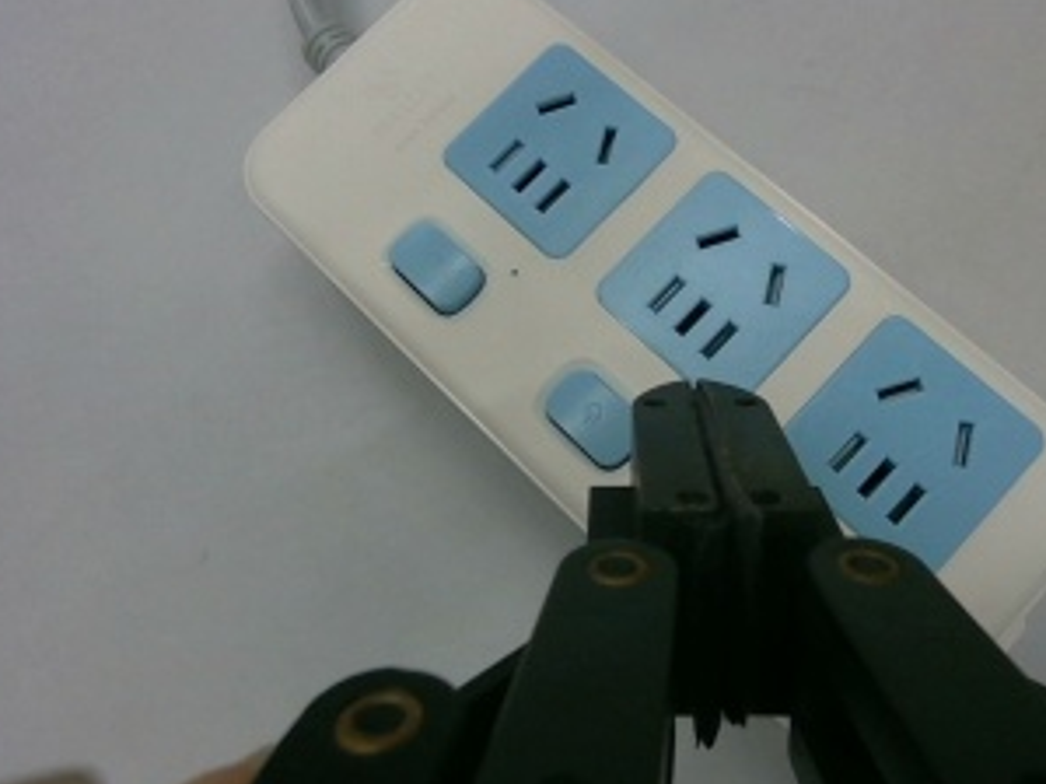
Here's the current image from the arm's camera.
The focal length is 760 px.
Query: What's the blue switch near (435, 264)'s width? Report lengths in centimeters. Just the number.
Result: 1.2
